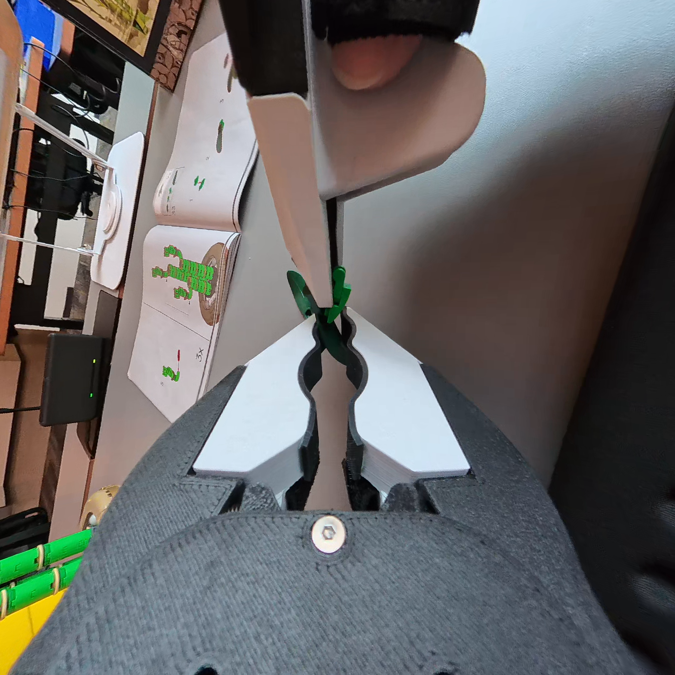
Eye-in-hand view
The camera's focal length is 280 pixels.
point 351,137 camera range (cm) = 8
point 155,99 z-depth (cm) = 38
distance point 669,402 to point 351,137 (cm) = 11
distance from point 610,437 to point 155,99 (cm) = 56
